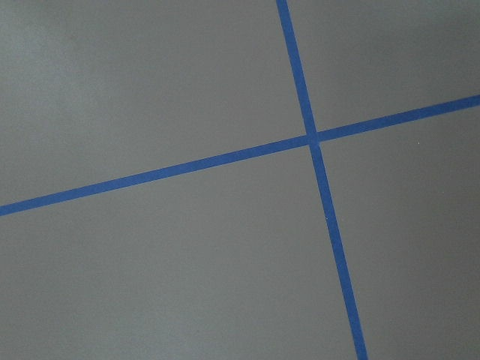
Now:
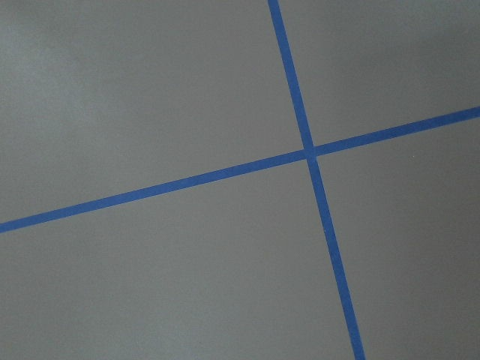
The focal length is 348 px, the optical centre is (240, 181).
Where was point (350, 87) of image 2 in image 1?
[354, 72]
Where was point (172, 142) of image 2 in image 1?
[171, 126]
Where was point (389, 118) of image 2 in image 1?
[393, 105]
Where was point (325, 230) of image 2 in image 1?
[327, 217]
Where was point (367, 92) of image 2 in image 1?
[372, 77]
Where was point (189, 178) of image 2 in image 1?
[188, 164]
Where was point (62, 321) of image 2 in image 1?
[56, 309]
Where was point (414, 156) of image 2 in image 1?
[418, 143]
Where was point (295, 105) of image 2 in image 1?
[298, 89]
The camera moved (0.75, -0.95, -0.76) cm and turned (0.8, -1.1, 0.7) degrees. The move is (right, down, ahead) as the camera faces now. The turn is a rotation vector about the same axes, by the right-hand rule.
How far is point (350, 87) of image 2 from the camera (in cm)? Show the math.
In image 1: (354, 72)
Lens distortion: small
Without the rotation = (354, 72) rotated by (-0.8, 1.1, -0.7) degrees = (360, 75)
Parallax in y = 75 - 87 = -12 px
Pixels from centre = 75 - 181 = -106 px
Depth = (focal length * move down - pixels from centre * move ahead) / parallax = (348 * (-0.95) - (-106) * (-0.76)) / (-12) = (-330.6 - 80.56) / (-12) = -411.16 / (-12) = 34.3 cm
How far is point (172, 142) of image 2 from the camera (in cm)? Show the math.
In image 1: (171, 126)
Lens distortion: small
Without the rotation = (171, 126) rotated by (-0.8, 1.1, -0.7) degrees = (177, 132)
Parallax in y = 132 - 142 = -10 px
Pixels from centre = 132 - 181 = -49 px
Depth = (focal length * move down - pixels from centre * move ahead) / parallax = (348 * (-0.95) - (-49) * (-0.76)) / (-10) = (-330.6 - 37.24) / (-10) = -367.84 / (-10) = 36.8 cm
